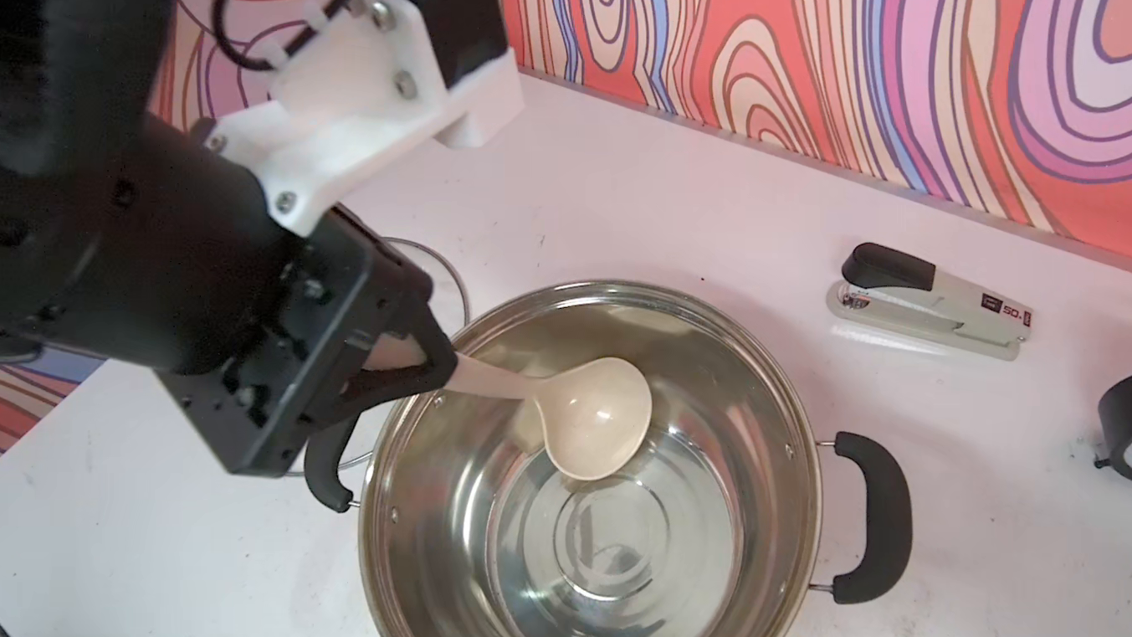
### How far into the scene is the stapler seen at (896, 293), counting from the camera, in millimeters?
Depth: 457 millimeters.

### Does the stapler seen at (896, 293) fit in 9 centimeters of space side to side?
yes

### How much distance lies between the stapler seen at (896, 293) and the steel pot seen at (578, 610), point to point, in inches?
Looks like 13.3 inches.

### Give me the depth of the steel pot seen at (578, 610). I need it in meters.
The camera is 0.399 meters from the steel pot seen at (578, 610).

